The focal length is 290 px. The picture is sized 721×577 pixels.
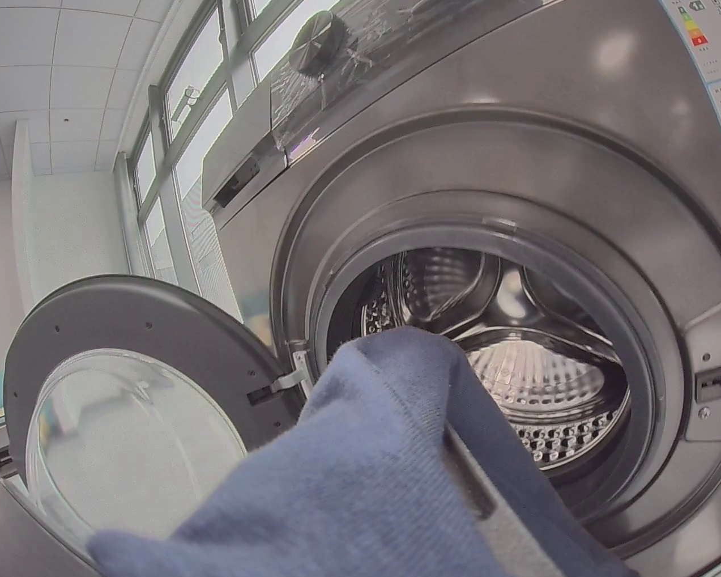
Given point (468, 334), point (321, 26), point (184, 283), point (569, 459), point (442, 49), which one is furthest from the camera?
point (184, 283)

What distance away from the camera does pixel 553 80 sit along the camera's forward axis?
115 mm

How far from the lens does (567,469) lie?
9.27 inches

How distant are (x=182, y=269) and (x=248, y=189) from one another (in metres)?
2.537

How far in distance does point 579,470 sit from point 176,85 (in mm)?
3336

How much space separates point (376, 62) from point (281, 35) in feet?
5.393

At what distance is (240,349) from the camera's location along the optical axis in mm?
323

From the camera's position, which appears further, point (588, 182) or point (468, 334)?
point (468, 334)

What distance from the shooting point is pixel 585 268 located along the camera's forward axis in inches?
5.51

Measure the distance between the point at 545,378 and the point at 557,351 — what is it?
0.059 meters

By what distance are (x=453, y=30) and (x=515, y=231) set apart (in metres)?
0.135

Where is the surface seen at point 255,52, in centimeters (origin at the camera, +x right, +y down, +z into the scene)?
(-67.0, -134.9, 138.2)

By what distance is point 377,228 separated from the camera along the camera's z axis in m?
0.232

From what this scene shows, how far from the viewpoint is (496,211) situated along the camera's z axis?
6.60 inches

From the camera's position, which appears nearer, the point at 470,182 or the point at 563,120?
the point at 563,120

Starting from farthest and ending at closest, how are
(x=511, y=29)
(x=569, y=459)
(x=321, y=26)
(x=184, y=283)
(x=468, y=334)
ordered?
1. (x=184, y=283)
2. (x=468, y=334)
3. (x=569, y=459)
4. (x=321, y=26)
5. (x=511, y=29)

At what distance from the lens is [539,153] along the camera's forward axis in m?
0.139

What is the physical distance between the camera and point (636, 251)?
0.395 ft

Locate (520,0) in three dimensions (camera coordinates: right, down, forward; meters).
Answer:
(0.087, -0.165, 0.105)

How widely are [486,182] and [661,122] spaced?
109 millimetres

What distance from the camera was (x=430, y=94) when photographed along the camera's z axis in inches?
6.43

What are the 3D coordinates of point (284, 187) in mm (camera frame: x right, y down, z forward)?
(-77, -98, 280)
